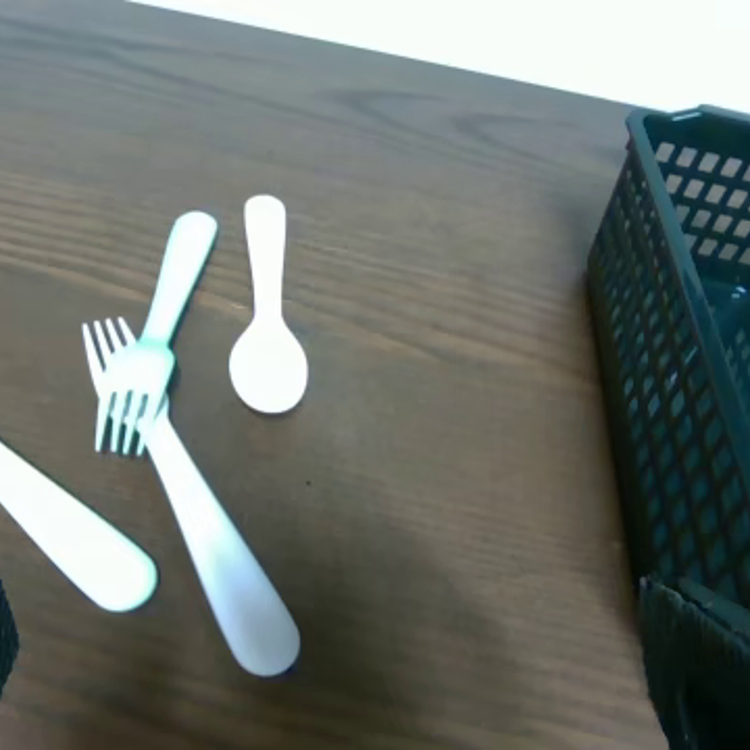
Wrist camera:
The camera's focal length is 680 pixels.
<question>Follow the gripper's pointing line: does it get within 4 centimetres of the white spoon located at [269, 367]? (yes/no)</question>
<answer>No</answer>
<question>How far is the white spoon located at [269, 367] in front of your fingers, counting only the direction they point (centimetres)?</question>
<answer>Roughly 19.4 centimetres</answer>
